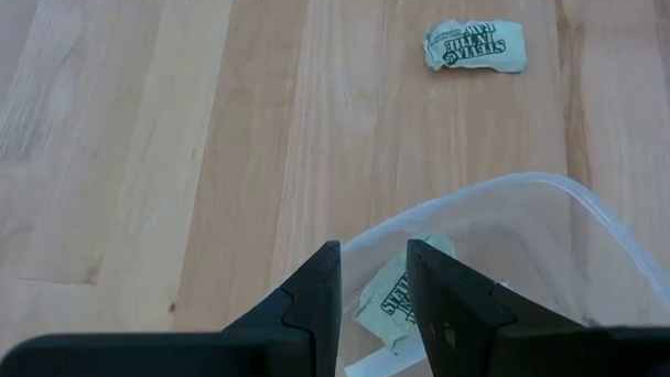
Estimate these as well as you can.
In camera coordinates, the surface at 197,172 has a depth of 7.7 inches.
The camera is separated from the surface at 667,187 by 6.4 inches.
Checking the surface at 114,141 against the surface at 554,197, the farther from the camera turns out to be the surface at 114,141.
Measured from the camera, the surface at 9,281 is 7.6 inches away.
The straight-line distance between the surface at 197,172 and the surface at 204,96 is 1.8 inches.
